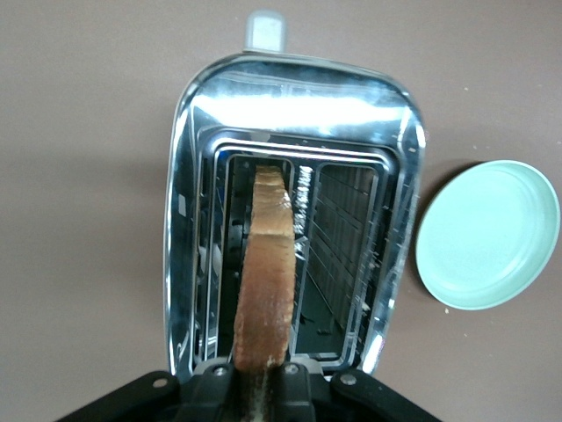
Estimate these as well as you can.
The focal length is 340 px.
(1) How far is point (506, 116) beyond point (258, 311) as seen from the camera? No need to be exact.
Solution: It's 12 inches deeper.
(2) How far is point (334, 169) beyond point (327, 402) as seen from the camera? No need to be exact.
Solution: It's 4 inches deeper.
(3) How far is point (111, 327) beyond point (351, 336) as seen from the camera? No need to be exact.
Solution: It's 6 inches deeper.
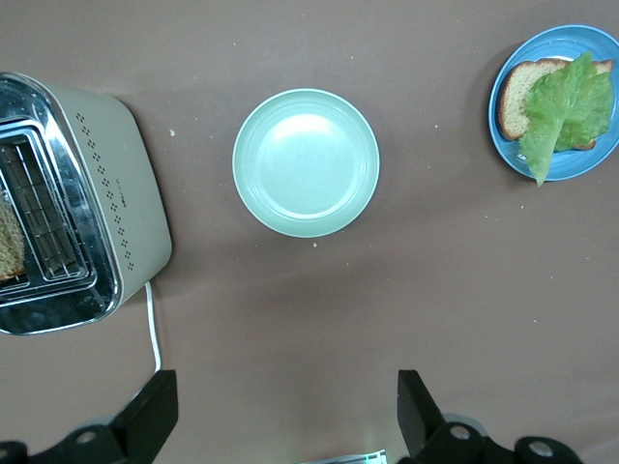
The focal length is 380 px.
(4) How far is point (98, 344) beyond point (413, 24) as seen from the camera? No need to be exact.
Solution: It's 4 inches deeper.
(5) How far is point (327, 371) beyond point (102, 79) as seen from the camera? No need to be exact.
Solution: It's 5 inches deeper.
